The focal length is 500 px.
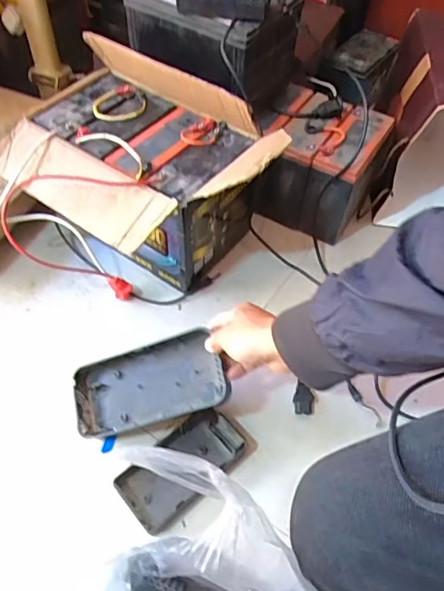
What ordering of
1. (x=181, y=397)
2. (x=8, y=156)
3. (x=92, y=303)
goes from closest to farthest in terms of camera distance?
(x=181, y=397) → (x=8, y=156) → (x=92, y=303)

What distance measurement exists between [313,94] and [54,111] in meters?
0.442

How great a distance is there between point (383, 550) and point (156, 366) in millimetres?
397

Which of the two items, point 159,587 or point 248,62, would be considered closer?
point 159,587

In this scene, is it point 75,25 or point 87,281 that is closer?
point 87,281

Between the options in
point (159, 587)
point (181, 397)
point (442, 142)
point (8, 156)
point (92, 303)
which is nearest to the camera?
point (159, 587)

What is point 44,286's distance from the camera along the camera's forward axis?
32.71 inches

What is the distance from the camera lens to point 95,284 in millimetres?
831

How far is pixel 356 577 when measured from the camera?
0.344 m

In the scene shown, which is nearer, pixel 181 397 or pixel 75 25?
pixel 181 397

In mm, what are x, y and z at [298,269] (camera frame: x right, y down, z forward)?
(132, -46, 866)

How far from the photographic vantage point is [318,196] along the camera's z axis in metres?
0.829

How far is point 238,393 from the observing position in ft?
2.371

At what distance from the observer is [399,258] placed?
0.362 m

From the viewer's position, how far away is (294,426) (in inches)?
27.84

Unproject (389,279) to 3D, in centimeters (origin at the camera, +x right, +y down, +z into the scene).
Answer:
(12.1, -1.2, 36.4)

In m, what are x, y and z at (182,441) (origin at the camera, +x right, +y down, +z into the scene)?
(-0.053, 0.196, 0.670)

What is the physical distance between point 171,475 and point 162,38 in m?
0.706

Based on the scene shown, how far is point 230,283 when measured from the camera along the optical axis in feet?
2.758

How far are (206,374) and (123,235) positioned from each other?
0.710 ft

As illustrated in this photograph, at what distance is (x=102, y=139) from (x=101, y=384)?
35.2 cm

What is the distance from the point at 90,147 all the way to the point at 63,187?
9.3 cm

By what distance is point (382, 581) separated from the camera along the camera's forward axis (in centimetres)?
33.7
